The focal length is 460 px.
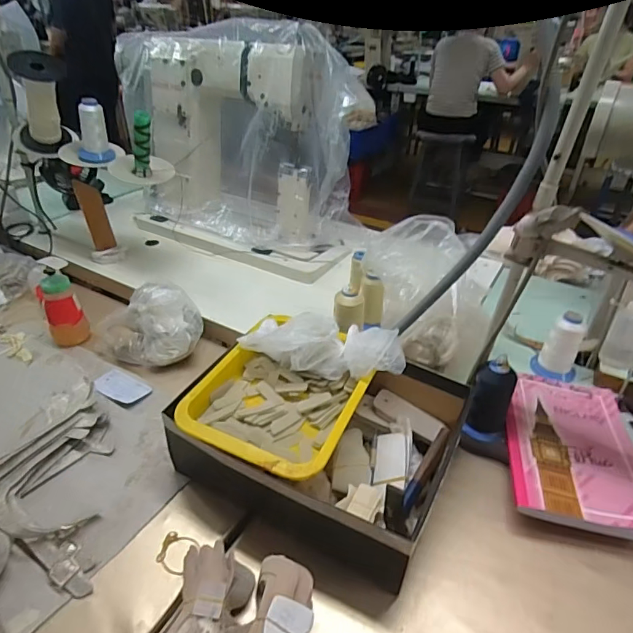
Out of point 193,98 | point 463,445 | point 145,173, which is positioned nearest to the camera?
point 463,445

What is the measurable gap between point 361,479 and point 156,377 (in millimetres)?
393

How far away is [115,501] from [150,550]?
3.44 inches

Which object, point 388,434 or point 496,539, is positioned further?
point 388,434

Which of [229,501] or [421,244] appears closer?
[229,501]

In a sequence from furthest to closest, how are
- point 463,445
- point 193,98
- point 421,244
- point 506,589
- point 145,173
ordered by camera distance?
1. point 193,98
2. point 145,173
3. point 421,244
4. point 463,445
5. point 506,589

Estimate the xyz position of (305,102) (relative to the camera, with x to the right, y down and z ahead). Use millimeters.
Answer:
(-22, -437, 932)

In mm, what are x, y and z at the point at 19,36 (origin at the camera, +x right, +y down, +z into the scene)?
(-818, -772, 1255)

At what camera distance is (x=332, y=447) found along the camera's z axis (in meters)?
0.52

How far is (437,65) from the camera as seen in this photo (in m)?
2.46

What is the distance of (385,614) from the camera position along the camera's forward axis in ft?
1.59

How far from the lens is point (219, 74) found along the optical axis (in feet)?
3.20

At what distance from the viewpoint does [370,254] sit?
0.77 m

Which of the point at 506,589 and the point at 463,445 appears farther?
the point at 463,445

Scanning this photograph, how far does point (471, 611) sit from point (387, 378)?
30.0cm

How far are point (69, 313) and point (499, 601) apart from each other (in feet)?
2.51

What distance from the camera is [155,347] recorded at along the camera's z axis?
76.8 cm

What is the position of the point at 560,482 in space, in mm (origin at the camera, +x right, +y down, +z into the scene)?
(301, 204, 561)

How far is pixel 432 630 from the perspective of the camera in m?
0.47

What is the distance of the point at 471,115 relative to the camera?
2.56m

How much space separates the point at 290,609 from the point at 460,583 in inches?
7.63

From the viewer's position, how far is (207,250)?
105.0 cm

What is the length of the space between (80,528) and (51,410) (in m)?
0.22
